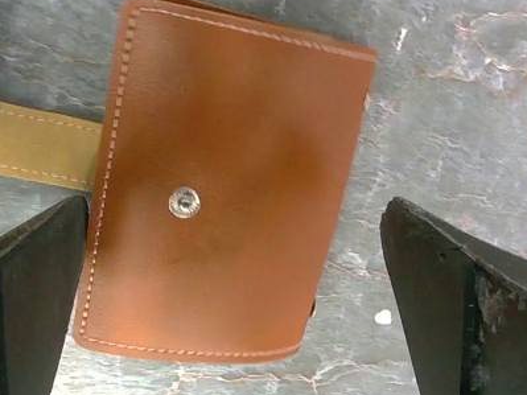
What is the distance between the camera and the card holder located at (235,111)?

The card holder located at (235,111) sits about 14.1 cm away.

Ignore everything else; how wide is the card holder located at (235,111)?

Somewhere near 7.5 cm.

